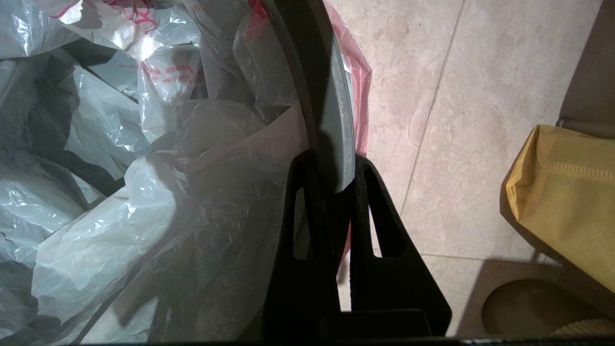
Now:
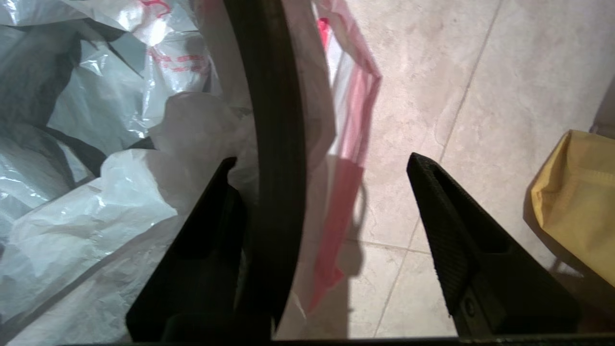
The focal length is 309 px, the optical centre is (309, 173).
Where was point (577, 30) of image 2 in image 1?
[536, 30]
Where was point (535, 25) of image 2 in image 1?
[497, 26]
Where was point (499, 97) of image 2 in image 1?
[468, 96]
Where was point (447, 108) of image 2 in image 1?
[418, 109]
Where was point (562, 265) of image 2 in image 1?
[541, 256]
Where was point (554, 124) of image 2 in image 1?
[522, 120]
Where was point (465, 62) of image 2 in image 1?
[433, 64]
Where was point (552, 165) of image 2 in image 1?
[524, 160]
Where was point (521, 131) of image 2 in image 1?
[492, 129]
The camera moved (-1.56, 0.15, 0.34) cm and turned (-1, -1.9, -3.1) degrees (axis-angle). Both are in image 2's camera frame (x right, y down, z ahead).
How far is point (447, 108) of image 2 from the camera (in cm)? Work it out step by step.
Same point in image 1: (418, 109)
Lens distortion: small
Corrected for the turn = (418, 109) rotated by (1, 1.9, 3.1) degrees = (434, 109)
Parallax in x = 434 − 447 = -13 px
Pixels from centre = 434 − 309 = 125 px
Depth = (focal length × move right − pixels from centre × move ahead) ÷ parallax = (309 × (-1.56) − 125 × 0.34) ÷ (-13) = (-482.04 − 42.5) ÷ (-13) = -524.54 ÷ (-13) = 40.3 cm
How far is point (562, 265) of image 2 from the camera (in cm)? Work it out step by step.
Same point in image 1: (541, 256)
Lens distortion: small
Corrected for the turn = (541, 256) rotated by (1, 1.9, 3.1) degrees = (551, 265)
Parallax in x = 551 − 562 = -11 px
Pixels from centre = 551 − 309 = 242 px
Depth = (focal length × move right − pixels from centre × move ahead) ÷ parallax = (309 × (-1.56) − 242 × 0.34) ÷ (-11) = (-482.04 − 82.28) ÷ (-11) = -564.32 ÷ (-11) = 51.3 cm
